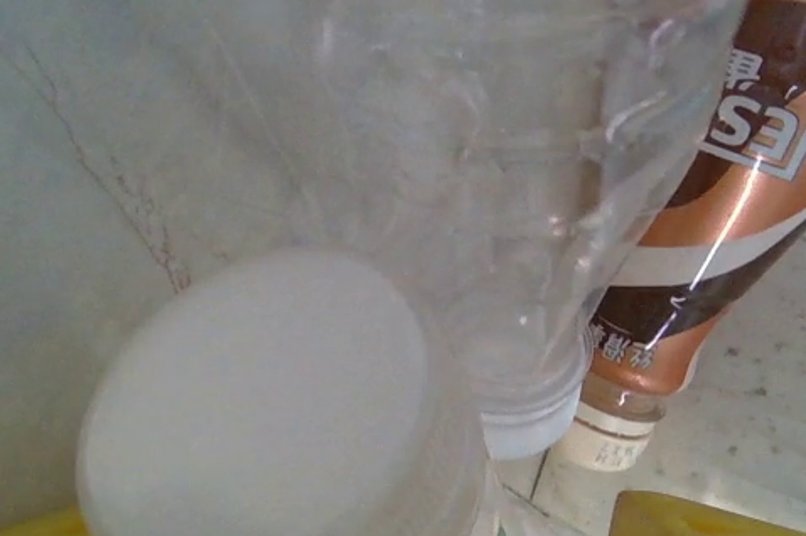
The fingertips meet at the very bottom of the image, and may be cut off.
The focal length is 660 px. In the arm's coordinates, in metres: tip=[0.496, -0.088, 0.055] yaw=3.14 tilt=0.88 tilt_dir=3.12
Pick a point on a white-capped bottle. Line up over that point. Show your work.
White-capped bottle: at (274, 444)
Going straight down, the gripper lands at: (387, 527)
Error right in the picture ~ -0.024 m
Error up in the picture ~ 0.036 m
Picture right, in the arm's axes = (cos(yaw), sin(yaw)) = (cos(3.14), sin(3.14)) = (-1.000, 0.002)
Picture up, in the arm's axes = (-sin(yaw), cos(yaw)) = (-0.002, -1.000)
Move = error right * picture right + error up * picture up = -0.024 * (-1.000, 0.002) + 0.036 * (-0.002, -1.000) = (0.024, -0.036) m
Target = tip + move = (0.496, -0.088) + (0.024, -0.036) = (0.520, -0.124) m
Distance to move = sqrt(0.024**2 + (-0.036)**2) = 0.043 m
Lined up before moving (within 0.02 m)? 0.043 >= 0.02, so no
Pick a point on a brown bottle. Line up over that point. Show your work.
Brown bottle: at (746, 191)
Going straight down, the gripper lands at: (387, 527)
Error right in the picture ~ 0.098 m
Error up in the picture ~ 0.026 m
Picture right, in the arm's axes = (cos(yaw), sin(yaw)) = (cos(3.14), sin(3.14)) = (-1.000, 0.002)
Picture up, in the arm's axes = (-sin(yaw), cos(yaw)) = (-0.002, -1.000)
Move = error right * picture right + error up * picture up = 0.098 * (-1.000, 0.002) + 0.026 * (-0.002, -1.000) = (-0.098, -0.026) m
Target = tip + move = (0.496, -0.088) + (-0.098, -0.026) = (0.398, -0.114) m
Distance to move = sqrt((-0.098)**2 + (-0.026)**2) = 0.101 m
Lined up before moving (within 0.02 m)? 0.101 >= 0.02, so no
